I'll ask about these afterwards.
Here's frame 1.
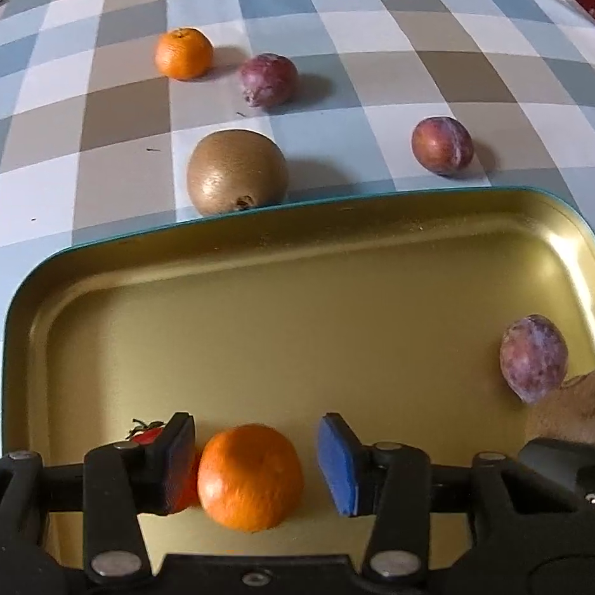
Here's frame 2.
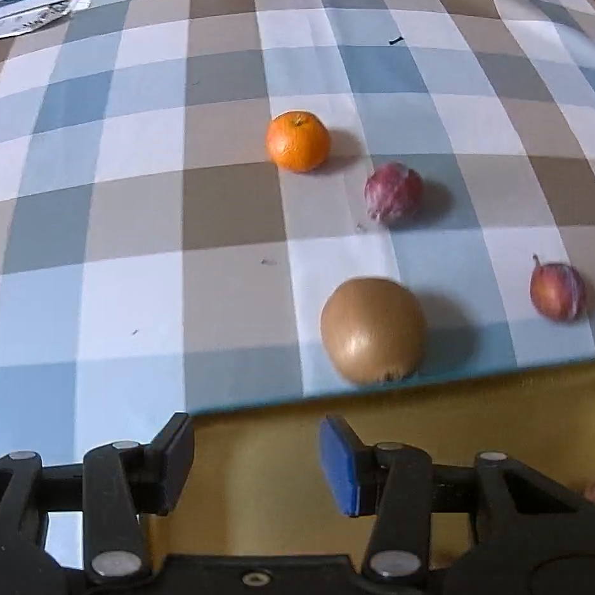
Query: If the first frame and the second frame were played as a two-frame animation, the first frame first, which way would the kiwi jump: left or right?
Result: Right.
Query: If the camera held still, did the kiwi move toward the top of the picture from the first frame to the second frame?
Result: No.
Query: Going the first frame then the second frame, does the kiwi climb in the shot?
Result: No.
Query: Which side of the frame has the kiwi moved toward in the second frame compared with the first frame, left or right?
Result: Right.
